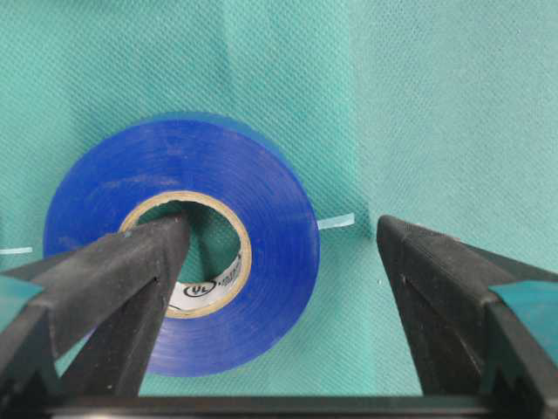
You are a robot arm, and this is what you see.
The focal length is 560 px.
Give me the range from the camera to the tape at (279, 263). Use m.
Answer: The estimated depth of the tape at (279, 263) from the camera is 0.152 meters.
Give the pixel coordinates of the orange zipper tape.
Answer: I can't tell, because I don't see any orange zipper tape.
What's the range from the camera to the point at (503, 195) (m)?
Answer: From where the picture was taken, the point at (503, 195) is about 0.181 meters away.
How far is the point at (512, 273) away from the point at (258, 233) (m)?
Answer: The real-world distance between the point at (512, 273) and the point at (258, 233) is approximately 0.069 meters.
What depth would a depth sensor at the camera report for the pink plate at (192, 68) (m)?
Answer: I don't see a pink plate.
